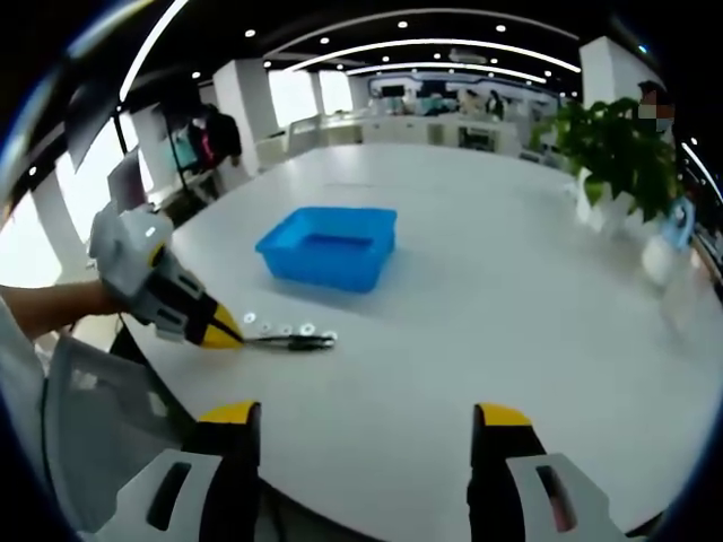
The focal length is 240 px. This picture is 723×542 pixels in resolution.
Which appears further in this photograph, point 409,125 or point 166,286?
point 409,125

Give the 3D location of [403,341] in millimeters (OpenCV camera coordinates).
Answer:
(40, 54, 233)

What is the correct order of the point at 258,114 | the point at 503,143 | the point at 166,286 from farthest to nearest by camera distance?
the point at 258,114 > the point at 503,143 > the point at 166,286

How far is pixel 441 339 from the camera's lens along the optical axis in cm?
22.9

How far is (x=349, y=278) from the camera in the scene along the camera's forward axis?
0.28 metres

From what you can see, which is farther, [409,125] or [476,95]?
[476,95]

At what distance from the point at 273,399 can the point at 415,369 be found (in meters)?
0.14

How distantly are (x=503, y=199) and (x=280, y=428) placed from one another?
57.5 centimetres

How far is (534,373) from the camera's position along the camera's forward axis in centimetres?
18.1

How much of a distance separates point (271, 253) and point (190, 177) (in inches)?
85.12

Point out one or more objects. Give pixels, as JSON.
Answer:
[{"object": "potted plant", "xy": [616, 147]}, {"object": "blue container", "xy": [328, 245]}]

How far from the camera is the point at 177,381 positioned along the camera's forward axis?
0.21 meters

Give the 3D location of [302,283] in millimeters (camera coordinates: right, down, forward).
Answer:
(-83, -4, 315)

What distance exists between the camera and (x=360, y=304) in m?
0.28

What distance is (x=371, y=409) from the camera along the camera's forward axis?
186 mm

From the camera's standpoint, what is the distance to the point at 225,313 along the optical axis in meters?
0.23

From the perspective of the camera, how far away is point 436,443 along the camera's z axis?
0.16 metres

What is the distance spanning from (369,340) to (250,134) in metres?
3.86
